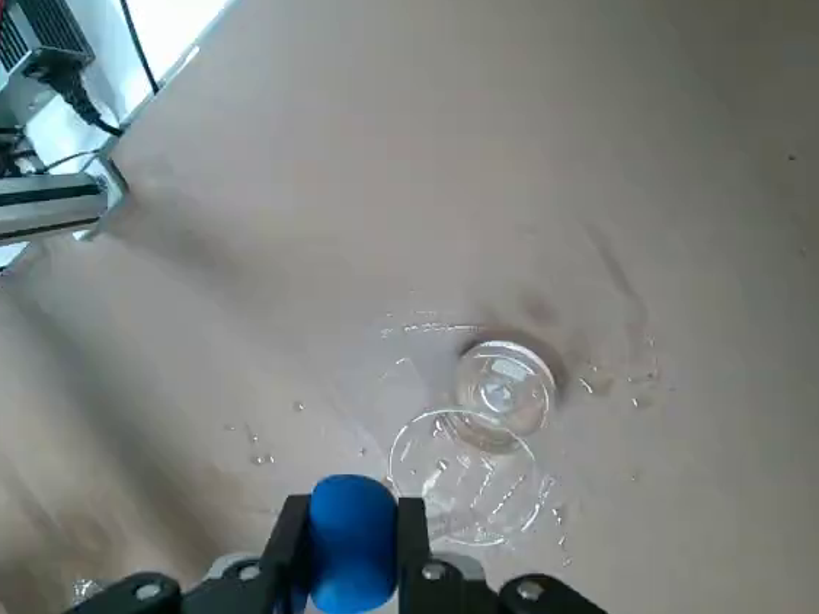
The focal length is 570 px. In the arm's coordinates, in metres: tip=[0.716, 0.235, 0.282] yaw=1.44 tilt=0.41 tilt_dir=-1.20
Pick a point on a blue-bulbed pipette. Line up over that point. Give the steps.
Blue-bulbed pipette: at (354, 563)
Going straight down, the gripper lands at: (517, 289)
Offset right in the picture ≈ 0.010 m, ignoring height (the point only appears left of the landing spot because of the viewpoint)
Offset up in the picture ≈ 0.007 m, ignoring height (the point only appears below the landing spot because of the viewpoint)
Picture right, in the arm's axes = (cos(yaw), sin(yaw)) = (cos(1.44), sin(1.44)) = (0.130, 0.991)
Picture up, in the arm's axes = (-sin(yaw), cos(yaw)) = (-0.991, 0.130)
Move = offset right × picture right + offset up × picture up = 0.010 × (0.130, 0.991) + 0.007 × (-0.991, 0.130) = (-0.006, 0.011) m
Target = tip + move = (0.716, 0.235) + (-0.006, 0.011) = (0.710, 0.246) m
Distance to move = √((-0.006)² + 0.011²) = 0.013 m
Lined up already (within 0.02 m)? 0.013 < 0.02, so yes
